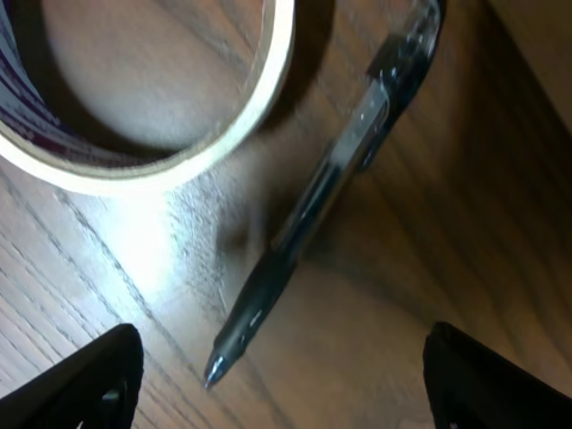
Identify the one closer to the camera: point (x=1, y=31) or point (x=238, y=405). Point (x=1, y=31)
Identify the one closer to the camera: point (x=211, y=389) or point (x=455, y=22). Point (x=455, y=22)
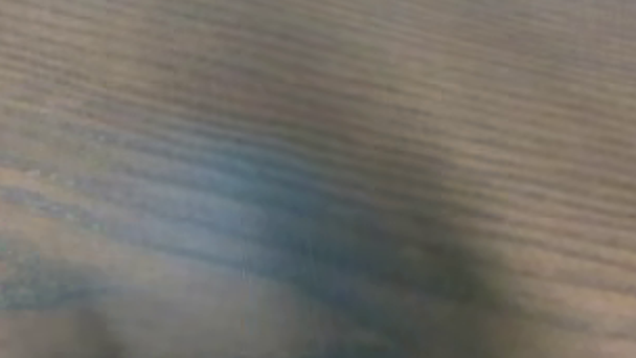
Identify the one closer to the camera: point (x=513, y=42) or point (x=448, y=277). Point (x=448, y=277)
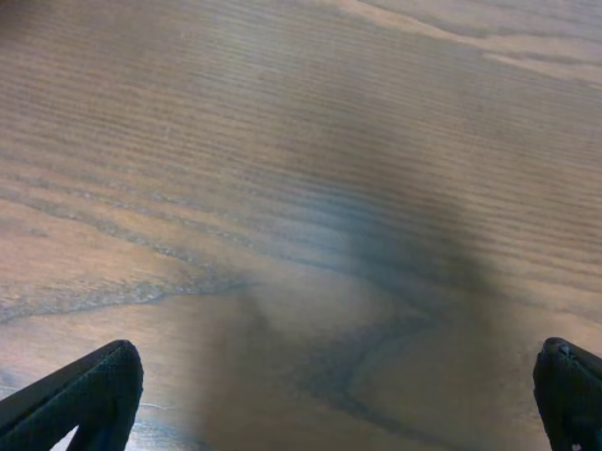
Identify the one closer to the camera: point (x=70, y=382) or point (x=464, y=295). Point (x=70, y=382)
